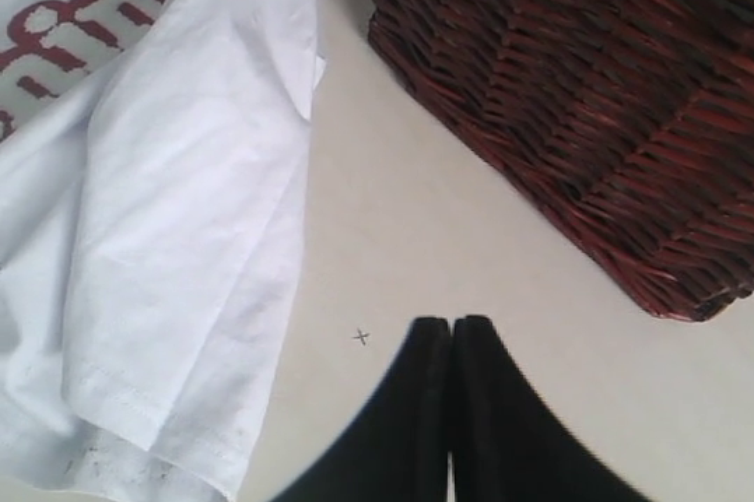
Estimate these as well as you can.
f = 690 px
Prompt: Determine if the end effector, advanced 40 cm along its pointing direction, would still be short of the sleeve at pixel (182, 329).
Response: no

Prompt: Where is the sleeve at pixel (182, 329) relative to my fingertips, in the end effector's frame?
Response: left 4.8 in; down 4.1 in; forward 7.1 in

